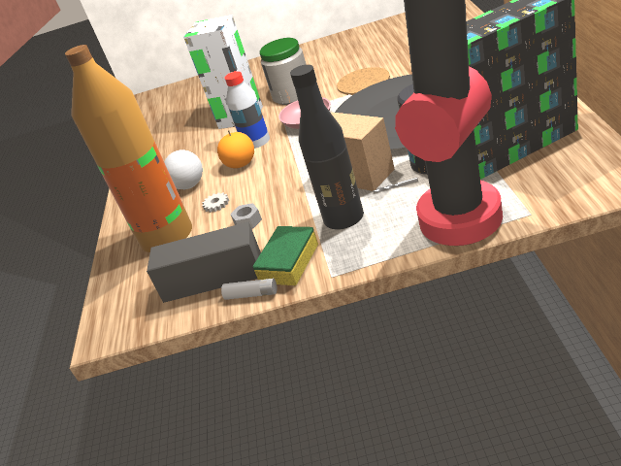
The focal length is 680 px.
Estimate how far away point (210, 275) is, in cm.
90.7
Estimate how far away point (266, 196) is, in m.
1.078
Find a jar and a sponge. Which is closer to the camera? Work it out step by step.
Jar: at (280, 67), depth: about 127.1 cm
Sponge: at (286, 254), depth: about 89.1 cm
Compare the depths: 89.1 < 127.1
Closer: sponge
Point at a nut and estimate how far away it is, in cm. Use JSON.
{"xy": [246, 215], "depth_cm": 104.0}
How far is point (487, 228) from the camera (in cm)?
85.1
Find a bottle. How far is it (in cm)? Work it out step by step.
Location: (325, 154)
Edge pixels: (300, 66), (346, 227)
Size in the image = sqrt((346 - 300)^2 + (227 - 66)^2) = 167 px
Actual size: about 23.4 cm
Distance from the camera = focal length * actual size / size in the image = 680 * 23.4 / 167 = 95.3 cm
